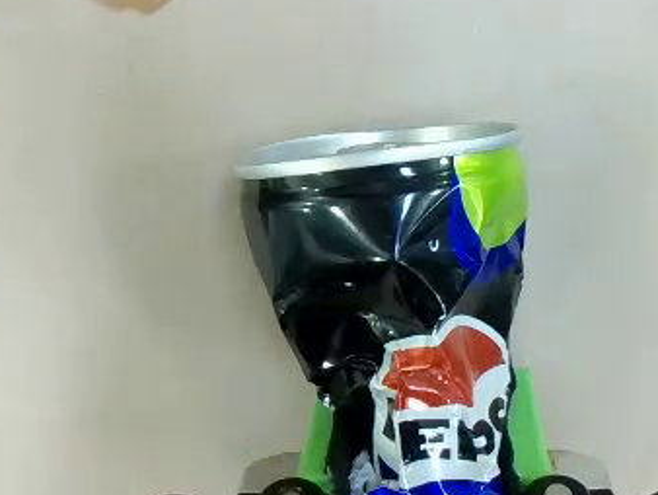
<question>Say which is more distant from the camera: the surface at (575, 418) or the crushed dark can at (407, 318).</question>
<answer>surface at (575, 418)</answer>
<question>distance camera the surface at (602, 314)
Measure in cm. No need to be exact. Number only.</question>
<answer>16</answer>
<question>which of the surface at (509, 160) and the surface at (481, 43) does the camera see from farther away</question>
<answer>surface at (481, 43)</answer>
<question>What distance separates the surface at (45, 34) from the camera, in cm? No need to be exact. Number only.</question>
<answer>14</answer>
<question>I want to know how far the surface at (4, 119) is from the camera. Measure in cm. No need to be exact. Number only.</question>
<answer>15</answer>
<question>Camera-to-surface at (6, 201) range, in cm? No need to be exact. Number only.</question>
<answer>15</answer>
